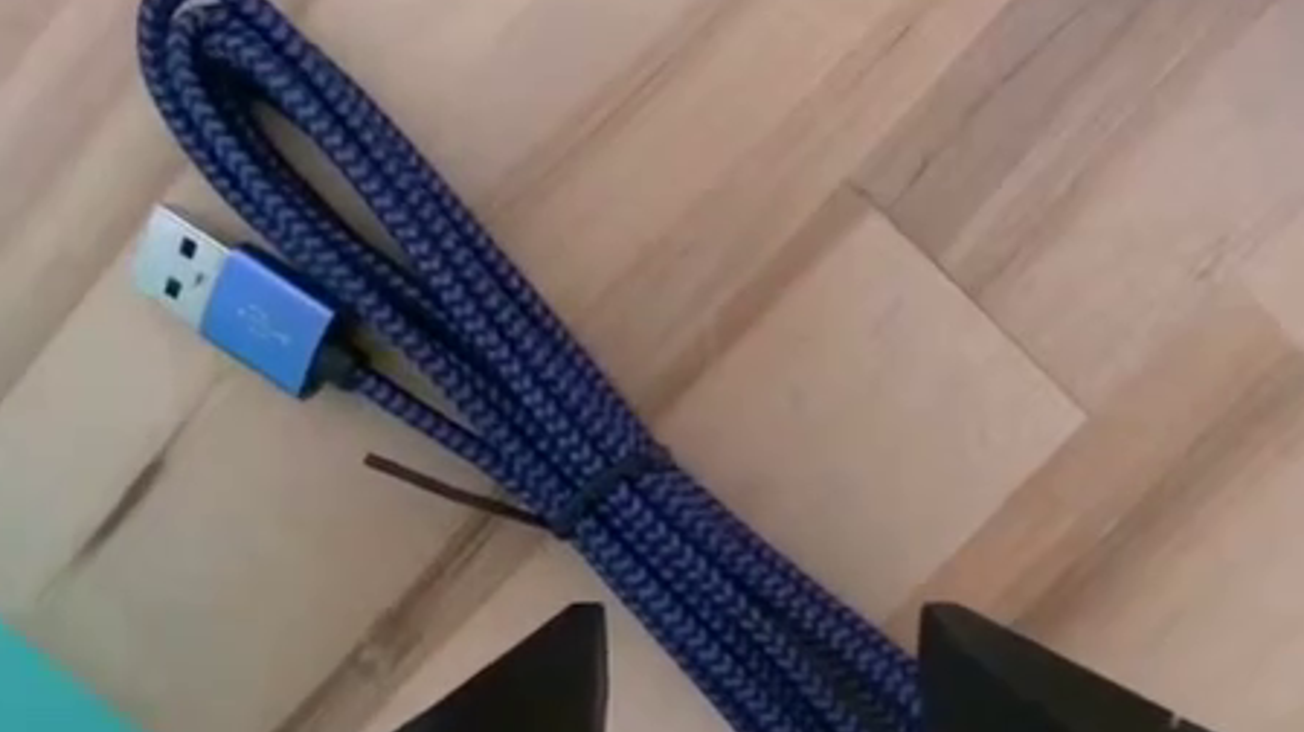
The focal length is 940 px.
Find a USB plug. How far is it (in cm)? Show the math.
Pixel: (222, 286)
Opposite edges: (142, 237), (342, 367)
Span in pixels = sqrt((342 - 142)^2 + (367 - 237)^2) = 239 px
Real span ≈ 3.3 cm
Depth = focal length * real span / span in pixels = 940 * 3.3 / 239 = 13.0 cm
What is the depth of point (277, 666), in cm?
13.8
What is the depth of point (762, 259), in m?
0.13
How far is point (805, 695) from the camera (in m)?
0.13
